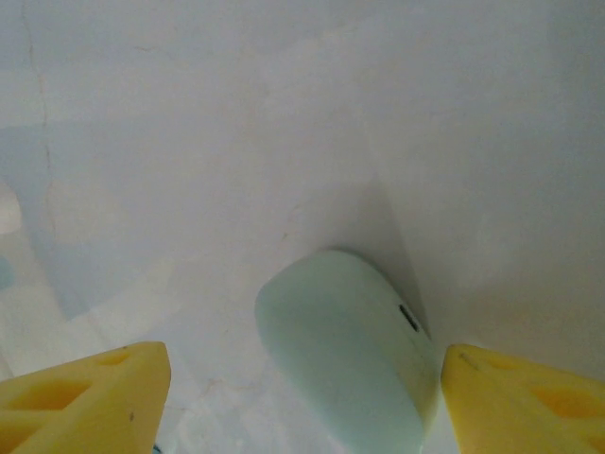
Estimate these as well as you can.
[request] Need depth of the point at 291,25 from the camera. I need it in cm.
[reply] 9.6
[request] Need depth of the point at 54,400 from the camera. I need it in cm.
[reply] 7.1
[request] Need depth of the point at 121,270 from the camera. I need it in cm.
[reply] 21.8
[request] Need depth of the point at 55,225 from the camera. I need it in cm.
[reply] 25.8
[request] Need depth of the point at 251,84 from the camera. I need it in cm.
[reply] 11.1
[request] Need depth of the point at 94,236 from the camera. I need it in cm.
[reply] 22.4
